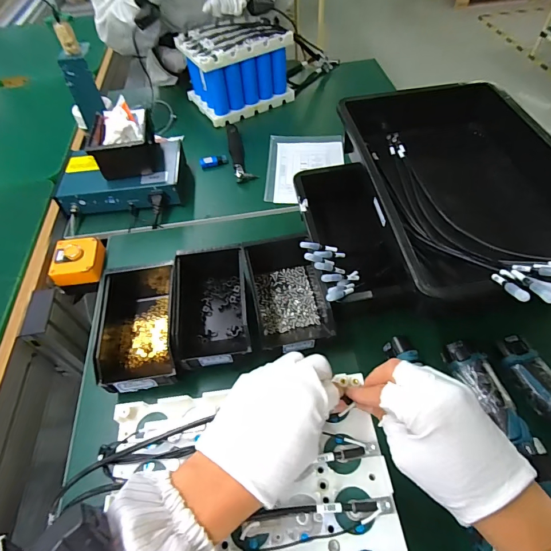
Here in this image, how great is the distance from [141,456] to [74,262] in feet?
1.344

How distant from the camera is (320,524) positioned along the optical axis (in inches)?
11.48

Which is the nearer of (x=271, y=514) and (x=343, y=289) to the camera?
(x=271, y=514)

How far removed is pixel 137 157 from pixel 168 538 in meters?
0.643

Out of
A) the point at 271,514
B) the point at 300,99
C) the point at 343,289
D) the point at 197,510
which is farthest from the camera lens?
the point at 300,99

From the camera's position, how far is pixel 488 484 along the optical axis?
25.0 centimetres

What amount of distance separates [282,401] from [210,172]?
25.00 inches

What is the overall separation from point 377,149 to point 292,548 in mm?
621

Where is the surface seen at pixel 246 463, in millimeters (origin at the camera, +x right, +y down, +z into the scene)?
(-20, 131, 256)

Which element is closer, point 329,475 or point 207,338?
point 329,475

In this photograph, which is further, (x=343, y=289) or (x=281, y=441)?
(x=343, y=289)

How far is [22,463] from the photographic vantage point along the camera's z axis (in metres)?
0.517

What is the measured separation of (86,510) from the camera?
21.0cm

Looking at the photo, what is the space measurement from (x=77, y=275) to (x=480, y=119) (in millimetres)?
754

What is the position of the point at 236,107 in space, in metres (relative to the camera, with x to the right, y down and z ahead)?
(-0.096, -0.417, 0.912)

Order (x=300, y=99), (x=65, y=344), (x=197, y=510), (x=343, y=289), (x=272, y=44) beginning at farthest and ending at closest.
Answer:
(x=300, y=99) > (x=272, y=44) > (x=65, y=344) > (x=343, y=289) > (x=197, y=510)

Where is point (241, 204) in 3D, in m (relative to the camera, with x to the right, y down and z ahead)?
(-0.067, -0.141, 0.733)

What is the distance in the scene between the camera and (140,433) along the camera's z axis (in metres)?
0.339

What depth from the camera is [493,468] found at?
25.4 centimetres

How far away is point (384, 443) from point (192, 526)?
169 millimetres

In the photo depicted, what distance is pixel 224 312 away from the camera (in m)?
0.579

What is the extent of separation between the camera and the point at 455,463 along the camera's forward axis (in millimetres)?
256

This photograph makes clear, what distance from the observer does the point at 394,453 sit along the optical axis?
30.1cm
